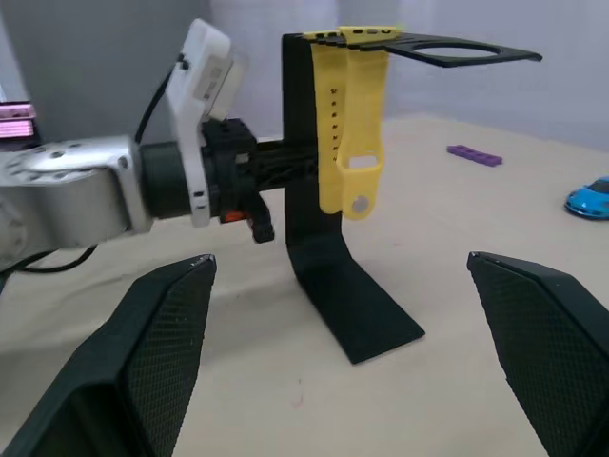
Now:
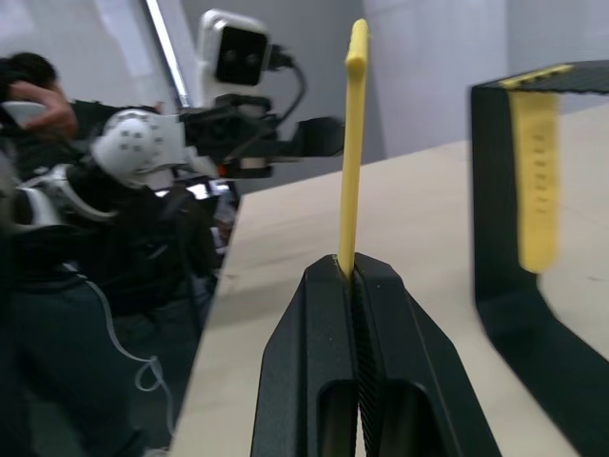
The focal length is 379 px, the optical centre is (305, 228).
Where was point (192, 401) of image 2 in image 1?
out of view
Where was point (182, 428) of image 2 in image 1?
out of view
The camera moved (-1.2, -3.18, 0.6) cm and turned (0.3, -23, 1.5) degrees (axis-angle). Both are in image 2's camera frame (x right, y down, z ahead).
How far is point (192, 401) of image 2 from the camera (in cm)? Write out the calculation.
Match in image 1: out of view, so can't triangulate
Estimated depth: about 28.7 cm
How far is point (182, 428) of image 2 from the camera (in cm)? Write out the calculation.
Match in image 1: out of view, so can't triangulate
Estimated depth: about 26.5 cm
